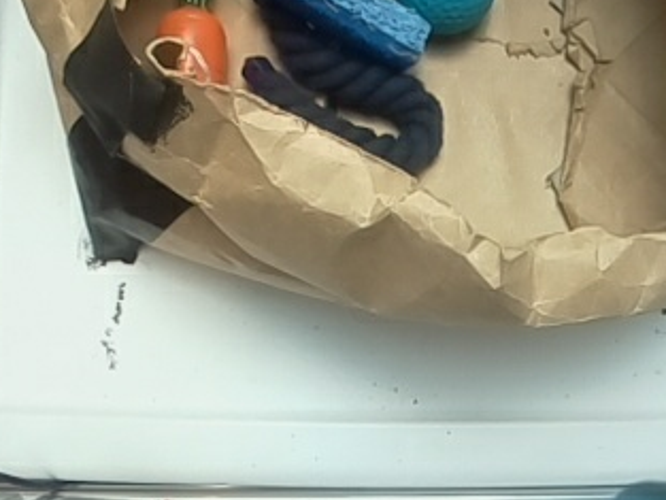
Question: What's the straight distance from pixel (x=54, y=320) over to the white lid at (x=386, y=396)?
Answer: 143 mm.

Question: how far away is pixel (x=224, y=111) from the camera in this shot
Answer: 189 mm.

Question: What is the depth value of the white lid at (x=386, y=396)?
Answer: 287 mm.

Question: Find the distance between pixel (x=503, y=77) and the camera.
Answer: 297 mm.

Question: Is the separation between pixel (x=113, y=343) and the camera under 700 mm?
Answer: Yes.

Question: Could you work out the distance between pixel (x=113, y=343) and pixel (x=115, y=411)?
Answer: 28 mm.

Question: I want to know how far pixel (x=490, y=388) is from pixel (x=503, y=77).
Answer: 128 mm.

